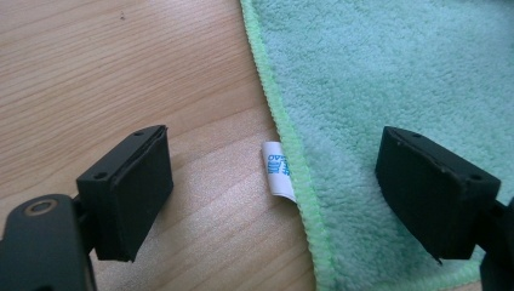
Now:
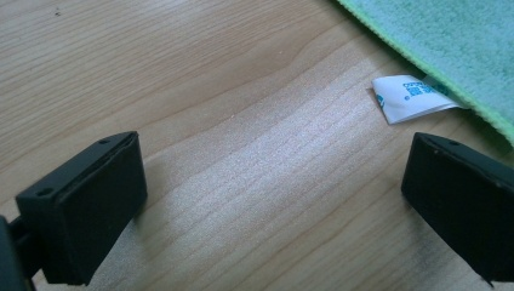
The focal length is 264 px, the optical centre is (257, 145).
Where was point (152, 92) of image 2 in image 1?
[212, 93]
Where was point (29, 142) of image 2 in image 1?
[100, 133]
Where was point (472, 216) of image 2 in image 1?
on the gripper
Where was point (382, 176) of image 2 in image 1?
hidden
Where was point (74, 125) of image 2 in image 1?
[140, 120]
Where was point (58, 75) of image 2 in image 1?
[125, 73]
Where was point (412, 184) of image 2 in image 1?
on the gripper
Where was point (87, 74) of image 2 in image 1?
[151, 74]
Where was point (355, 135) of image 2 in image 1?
hidden
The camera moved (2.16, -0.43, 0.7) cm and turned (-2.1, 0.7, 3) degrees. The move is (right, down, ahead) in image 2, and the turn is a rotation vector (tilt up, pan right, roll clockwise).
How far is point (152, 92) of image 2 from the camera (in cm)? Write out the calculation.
Same point in image 1: (212, 93)
Lens distortion: small
Corrected for the turn = (212, 93) rotated by (2.1, -0.7, -3) degrees = (205, 85)
Disparity in x = 205 − 152 = 53 px
Pixels from centre = 205 − 257 = -52 px
Depth = (focal length × move right − pixels from centre × move ahead) ÷ disparity = (264 × 2.16 − (-52) × 0.7) ÷ 53 = (570.24 − (-36.4)) ÷ 53 = 606.64 ÷ 53 = 11.4 cm
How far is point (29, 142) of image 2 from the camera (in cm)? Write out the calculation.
Same point in image 1: (100, 133)
Lens distortion: small
Corrected for the turn = (100, 133) rotated by (2.1, -0.7, -3) degrees = (95, 132)
Disparity in x = 95 − 29 = 66 px
Pixels from centre = 95 − 257 = -162 px
Depth = (focal length × move right − pixels from centre × move ahead) ÷ disparity = (264 × 2.16 − (-162) × 0.7) ÷ 66 = (570.24 − (-113.4)) ÷ 66 = 683.64 ÷ 66 = 10.4 cm
